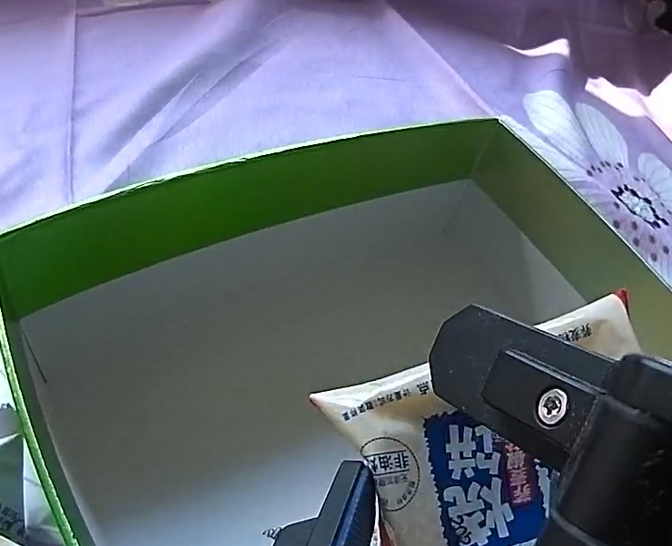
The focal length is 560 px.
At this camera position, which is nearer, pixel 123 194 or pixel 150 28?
pixel 123 194

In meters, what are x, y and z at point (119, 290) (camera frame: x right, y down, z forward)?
(-0.073, 0.004, 0.177)

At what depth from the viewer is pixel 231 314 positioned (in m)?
0.21

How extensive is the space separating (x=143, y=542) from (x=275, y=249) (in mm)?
113

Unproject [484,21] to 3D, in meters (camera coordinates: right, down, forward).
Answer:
(0.123, -0.233, 0.463)

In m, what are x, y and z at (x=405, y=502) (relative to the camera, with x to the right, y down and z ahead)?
(0.013, 0.047, 0.108)

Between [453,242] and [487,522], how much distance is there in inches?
6.76

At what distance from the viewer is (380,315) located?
22.7 cm

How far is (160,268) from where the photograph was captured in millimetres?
182

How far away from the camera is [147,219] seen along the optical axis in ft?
0.54

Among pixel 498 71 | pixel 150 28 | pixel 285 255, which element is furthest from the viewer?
pixel 498 71

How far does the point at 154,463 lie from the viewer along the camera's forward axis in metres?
0.17

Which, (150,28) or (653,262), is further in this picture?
(150,28)

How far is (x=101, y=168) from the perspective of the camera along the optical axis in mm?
251

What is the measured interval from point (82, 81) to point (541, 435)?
31.6 centimetres

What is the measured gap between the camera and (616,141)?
42.0 centimetres

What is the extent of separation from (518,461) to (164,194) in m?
0.12

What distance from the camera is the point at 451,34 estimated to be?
1.428ft

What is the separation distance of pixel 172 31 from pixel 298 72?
3.75 inches

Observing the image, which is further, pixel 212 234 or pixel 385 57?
pixel 385 57

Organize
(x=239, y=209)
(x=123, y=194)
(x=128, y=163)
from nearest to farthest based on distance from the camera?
1. (x=123, y=194)
2. (x=239, y=209)
3. (x=128, y=163)

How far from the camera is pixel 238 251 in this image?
0.654 ft

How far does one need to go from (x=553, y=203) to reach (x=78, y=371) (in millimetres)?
191
